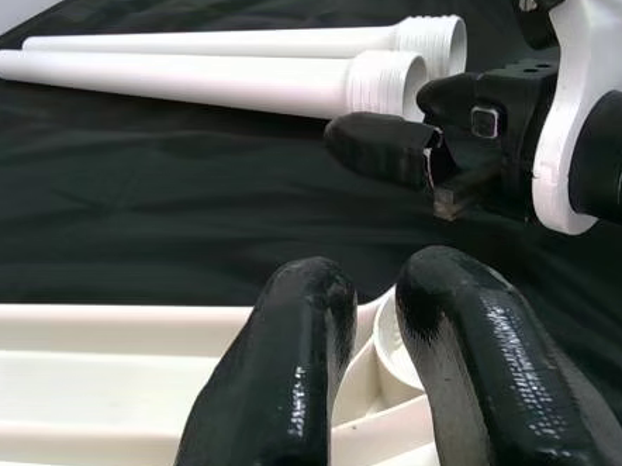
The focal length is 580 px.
(1) What's the as-the-crow-flies distance from the spot at <512, 396> to the spot at <131, 152>? Report lengths in inches. Tell me briefly.
Solution: About 14.8 inches.
(2) What's the as-the-crow-flies distance from the spot at <211, 87> to the spot at <389, 178>? Report lengths in inches. Tell me briefly.
Solution: About 7.9 inches.
(3) What's the as-the-crow-flies distance from the spot at <111, 313> to the spot at <410, 297>? Report lengths in inches. Tell me briefly.
Solution: About 7.5 inches.
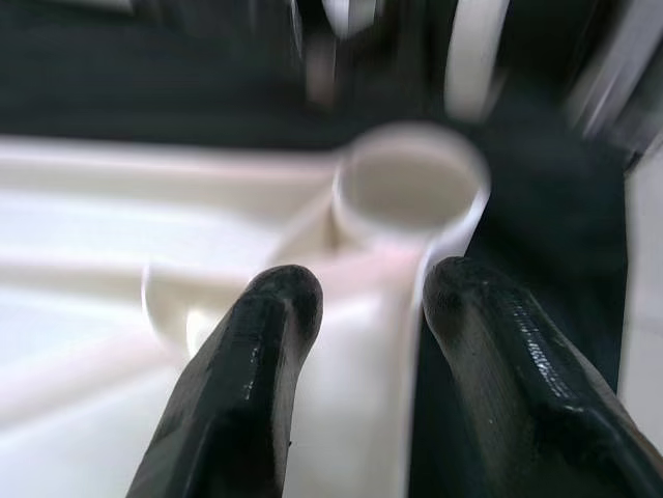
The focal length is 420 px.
(4) What's the as-the-crow-flies distance from the spot at <260, 301> to the spot at <502, 291>? Report lengths in inches. Tell me briefly.
Solution: About 1.7 inches.
(5) What's the as-the-crow-flies distance from the spot at <266, 368> to the spot at <486, 314>? Report lengths in inches. Tell me briefly.
Solution: About 1.5 inches.
(6) What's the as-the-crow-flies distance from the spot at <307, 323> to the spot at <436, 282>? Report lengths in inches. Tell me briefly.
Solution: About 1.2 inches.
